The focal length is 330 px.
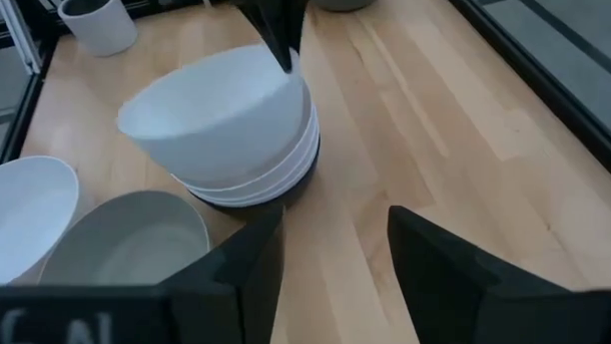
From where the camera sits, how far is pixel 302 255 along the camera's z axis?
335 millimetres

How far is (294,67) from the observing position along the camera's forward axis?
11.56 inches

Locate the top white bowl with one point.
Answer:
[215,119]

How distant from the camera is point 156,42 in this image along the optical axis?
58.7 centimetres

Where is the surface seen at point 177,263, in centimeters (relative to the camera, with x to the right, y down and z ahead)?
(-13.4, 9.6, 34.2)

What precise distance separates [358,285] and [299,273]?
5.8 cm

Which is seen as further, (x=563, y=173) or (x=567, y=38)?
(x=567, y=38)

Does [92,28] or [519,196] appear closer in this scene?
[519,196]

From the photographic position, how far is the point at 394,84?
0.458 meters

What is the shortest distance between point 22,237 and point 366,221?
0.401 metres

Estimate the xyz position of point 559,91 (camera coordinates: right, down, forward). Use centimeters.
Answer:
(32.2, -10.2, 40.0)

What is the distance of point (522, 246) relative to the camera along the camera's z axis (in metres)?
0.313

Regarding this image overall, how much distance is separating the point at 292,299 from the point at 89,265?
0.213 meters

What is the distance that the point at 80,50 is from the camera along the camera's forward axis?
1.979 ft

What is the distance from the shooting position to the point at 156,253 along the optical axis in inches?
13.86

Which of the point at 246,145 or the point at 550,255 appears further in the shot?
the point at 550,255

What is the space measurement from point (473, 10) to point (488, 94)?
182mm

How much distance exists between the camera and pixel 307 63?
1.657ft
